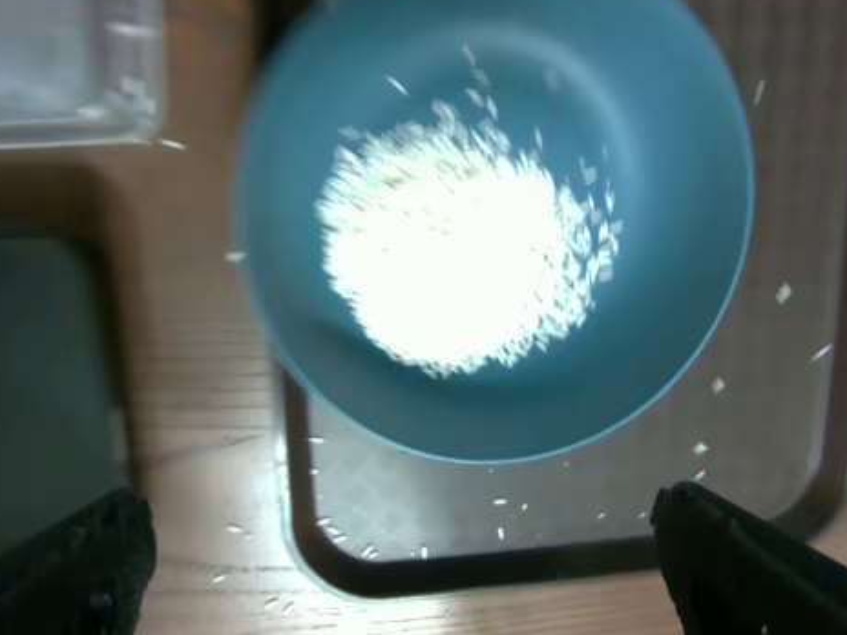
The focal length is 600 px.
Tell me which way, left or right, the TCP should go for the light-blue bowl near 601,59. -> Should be right.
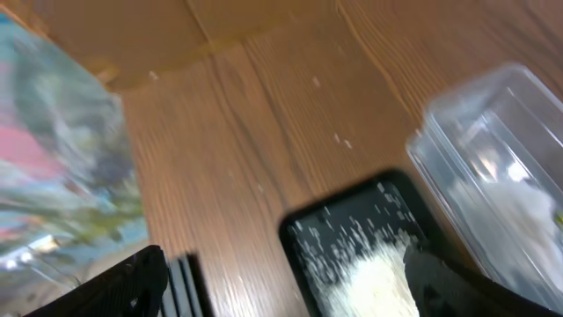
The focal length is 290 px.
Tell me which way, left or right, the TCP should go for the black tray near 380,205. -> Should be right.
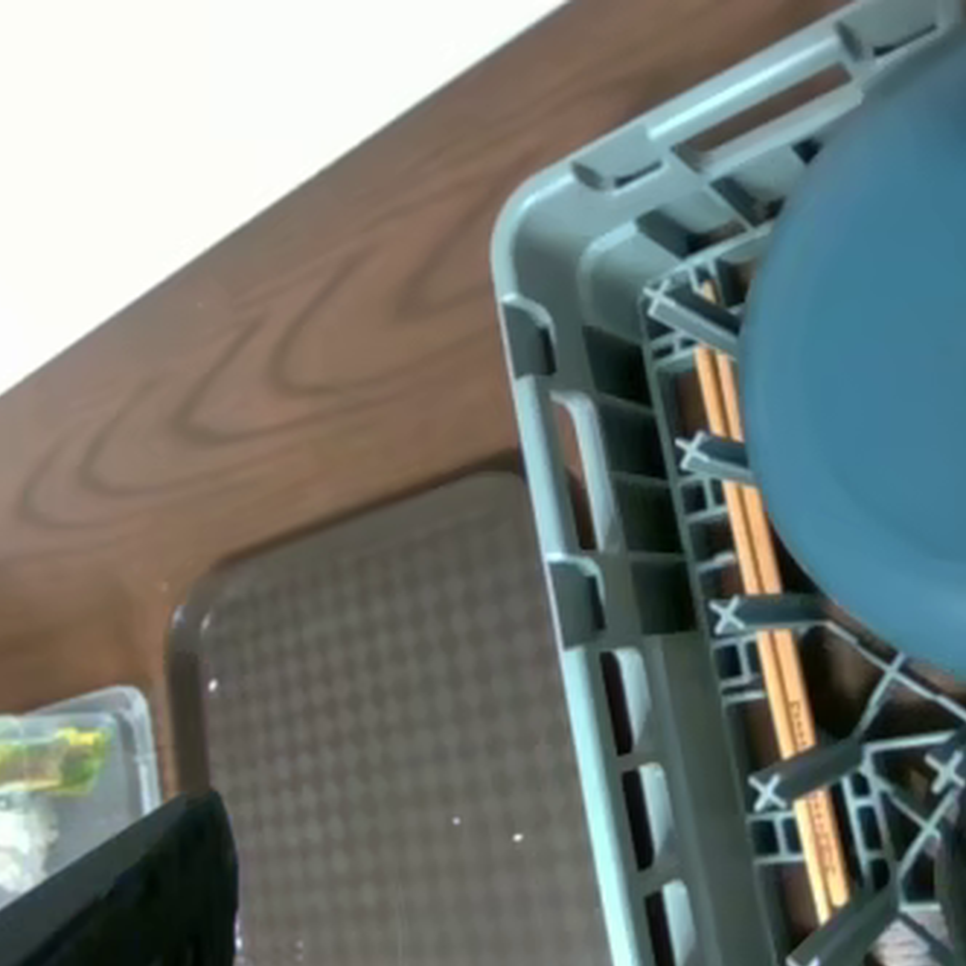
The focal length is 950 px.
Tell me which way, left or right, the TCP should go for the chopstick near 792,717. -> Should be right.
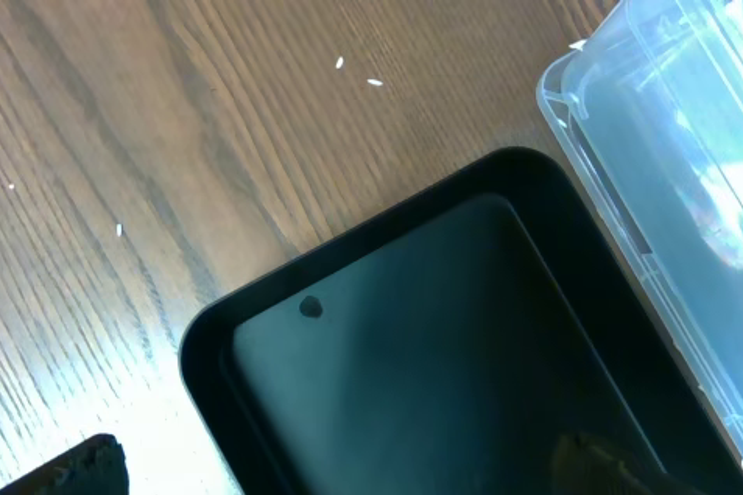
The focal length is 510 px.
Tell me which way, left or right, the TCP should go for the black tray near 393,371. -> Should be right.
